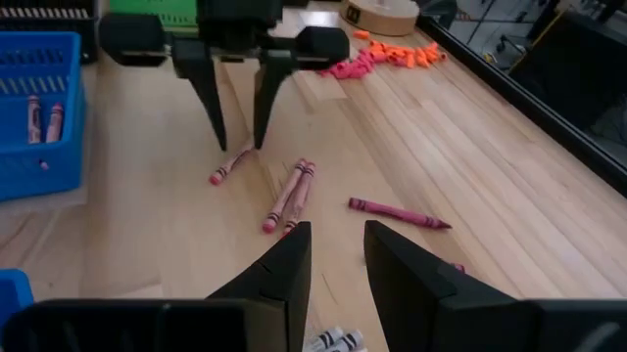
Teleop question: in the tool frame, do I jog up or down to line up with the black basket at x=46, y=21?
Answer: For pointing at the black basket at x=46, y=21, the required vertical shift in the gripper's own frame is up.
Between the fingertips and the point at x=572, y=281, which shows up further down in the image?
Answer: The point at x=572, y=281 is further down in the image.
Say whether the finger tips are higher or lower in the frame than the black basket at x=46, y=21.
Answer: In the frame, the finger tips appear lower than the black basket at x=46, y=21.
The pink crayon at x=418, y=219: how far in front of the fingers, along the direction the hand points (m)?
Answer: Moving straight along its axis, the tool tip reaches the level of the pink crayon at x=418, y=219 after 0.149m.
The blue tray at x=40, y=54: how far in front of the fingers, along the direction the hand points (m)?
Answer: Moving straight along its axis, the tool tip reaches the level of the blue tray at x=40, y=54 after 0.204m.
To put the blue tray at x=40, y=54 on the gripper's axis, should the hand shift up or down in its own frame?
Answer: For pointing at the blue tray at x=40, y=54, the required vertical shift in the gripper's frame is up.
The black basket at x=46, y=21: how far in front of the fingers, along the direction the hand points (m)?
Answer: Moving straight along its axis, the tool tip reaches the level of the black basket at x=46, y=21 after 0.236m.
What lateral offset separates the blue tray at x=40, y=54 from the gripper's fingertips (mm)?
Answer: For the fingers to line up with the blue tray at x=40, y=54, the hand should shift 252mm to the left.
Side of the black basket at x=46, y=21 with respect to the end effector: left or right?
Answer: In this image, the black basket at x=46, y=21 sits on the gripper's left.
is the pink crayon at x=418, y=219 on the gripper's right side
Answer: yep
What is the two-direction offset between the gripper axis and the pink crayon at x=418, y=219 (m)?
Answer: The sideways and vertical offset from the gripper's axis to the pink crayon at x=418, y=219 is 0.081m to the right and 0.075m down.
